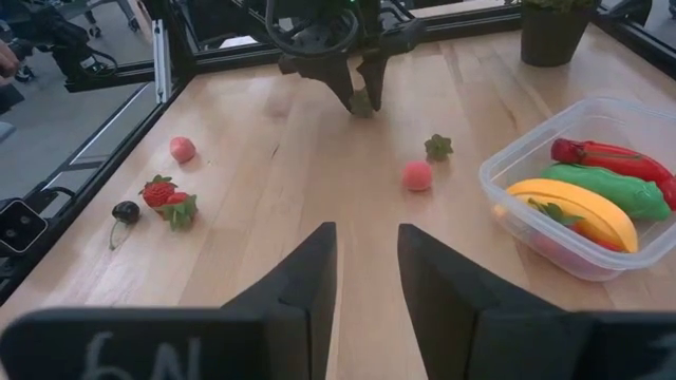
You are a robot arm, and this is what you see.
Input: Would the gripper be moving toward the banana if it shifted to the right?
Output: Yes
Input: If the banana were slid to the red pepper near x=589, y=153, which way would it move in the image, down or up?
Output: Up
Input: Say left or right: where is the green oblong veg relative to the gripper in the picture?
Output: Right
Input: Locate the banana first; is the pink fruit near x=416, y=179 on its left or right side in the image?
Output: Left
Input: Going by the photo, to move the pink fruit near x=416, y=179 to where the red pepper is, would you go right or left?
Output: Right
